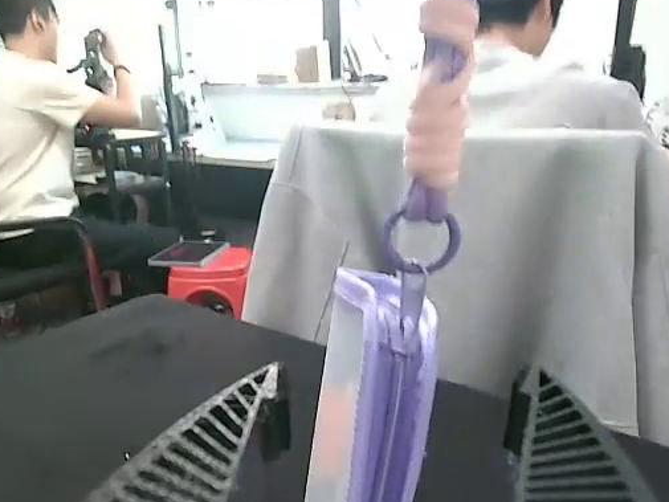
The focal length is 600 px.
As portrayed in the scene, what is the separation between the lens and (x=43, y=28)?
1.799 meters

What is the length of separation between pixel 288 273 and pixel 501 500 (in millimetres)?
389

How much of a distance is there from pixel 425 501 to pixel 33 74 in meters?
1.815

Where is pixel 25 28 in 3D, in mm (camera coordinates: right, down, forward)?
(-896, -645, 1771)

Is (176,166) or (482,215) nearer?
(482,215)

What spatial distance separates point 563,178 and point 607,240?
78mm

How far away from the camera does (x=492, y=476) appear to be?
1.419ft

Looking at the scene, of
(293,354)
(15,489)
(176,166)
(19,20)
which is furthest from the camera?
(176,166)

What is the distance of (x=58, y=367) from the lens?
0.588 m

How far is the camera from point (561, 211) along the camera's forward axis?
64.3 centimetres

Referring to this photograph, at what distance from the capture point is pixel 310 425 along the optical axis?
19.31 inches

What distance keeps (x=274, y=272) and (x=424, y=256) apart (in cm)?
18.2

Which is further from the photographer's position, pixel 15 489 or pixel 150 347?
pixel 150 347

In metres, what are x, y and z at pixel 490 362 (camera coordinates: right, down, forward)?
(0.179, 0.128, 0.686)

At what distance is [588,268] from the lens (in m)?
0.632

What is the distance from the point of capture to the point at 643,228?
61.9cm

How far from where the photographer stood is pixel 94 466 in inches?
17.65
